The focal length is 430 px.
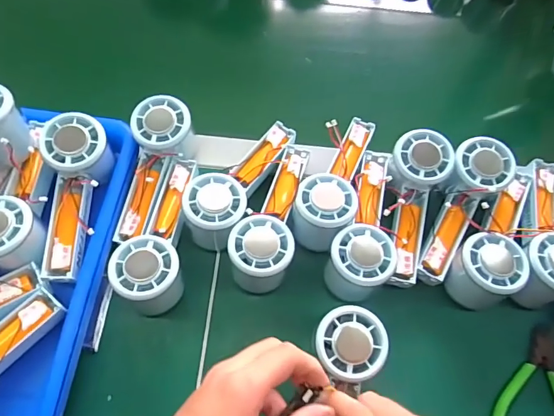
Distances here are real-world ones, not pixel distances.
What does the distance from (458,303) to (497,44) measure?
54.1 centimetres

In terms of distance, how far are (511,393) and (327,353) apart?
7.24 inches

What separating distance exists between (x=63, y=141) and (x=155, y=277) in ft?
0.505

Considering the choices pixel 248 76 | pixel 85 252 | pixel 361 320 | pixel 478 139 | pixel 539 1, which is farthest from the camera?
pixel 248 76

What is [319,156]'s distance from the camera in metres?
0.450

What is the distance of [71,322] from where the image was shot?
14.31 inches

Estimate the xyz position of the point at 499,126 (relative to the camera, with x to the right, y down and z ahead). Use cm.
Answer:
(31.9, -11.7, 61.5)

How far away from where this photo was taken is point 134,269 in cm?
36.2

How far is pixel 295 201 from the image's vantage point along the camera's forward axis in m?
0.395

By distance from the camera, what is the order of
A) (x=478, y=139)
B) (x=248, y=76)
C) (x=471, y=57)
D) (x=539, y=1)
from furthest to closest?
(x=248, y=76)
(x=471, y=57)
(x=539, y=1)
(x=478, y=139)

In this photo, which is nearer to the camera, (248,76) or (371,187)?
(371,187)

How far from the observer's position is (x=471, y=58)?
0.777 m

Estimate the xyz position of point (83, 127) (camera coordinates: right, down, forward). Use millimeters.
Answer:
(-180, -75, 399)

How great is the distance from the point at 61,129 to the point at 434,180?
1.160 feet

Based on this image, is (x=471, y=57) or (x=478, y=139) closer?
(x=478, y=139)

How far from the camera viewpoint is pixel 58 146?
1.276ft

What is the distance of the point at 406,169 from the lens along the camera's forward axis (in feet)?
1.375

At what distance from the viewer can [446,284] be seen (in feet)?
1.369

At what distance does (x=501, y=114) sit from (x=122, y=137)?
515 millimetres

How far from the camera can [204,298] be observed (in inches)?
16.33

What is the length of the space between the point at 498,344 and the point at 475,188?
5.93 inches

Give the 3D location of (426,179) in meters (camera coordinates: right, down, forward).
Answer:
(0.144, -0.028, 0.413)

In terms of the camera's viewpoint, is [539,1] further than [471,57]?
No
